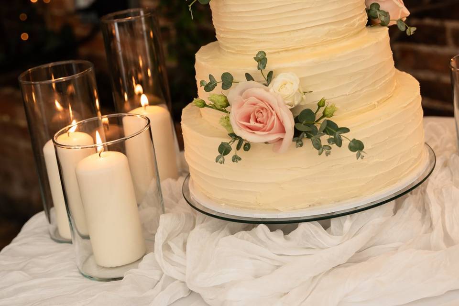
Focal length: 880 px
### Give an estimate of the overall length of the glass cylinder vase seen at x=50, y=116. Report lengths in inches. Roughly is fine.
10in.

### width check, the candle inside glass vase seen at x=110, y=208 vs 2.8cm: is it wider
Yes.

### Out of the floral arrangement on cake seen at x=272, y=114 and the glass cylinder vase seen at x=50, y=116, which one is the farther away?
The glass cylinder vase.

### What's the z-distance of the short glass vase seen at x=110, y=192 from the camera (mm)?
1072mm.

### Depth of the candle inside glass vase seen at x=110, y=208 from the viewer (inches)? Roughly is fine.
43in.

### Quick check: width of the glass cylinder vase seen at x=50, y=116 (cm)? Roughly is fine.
10cm.

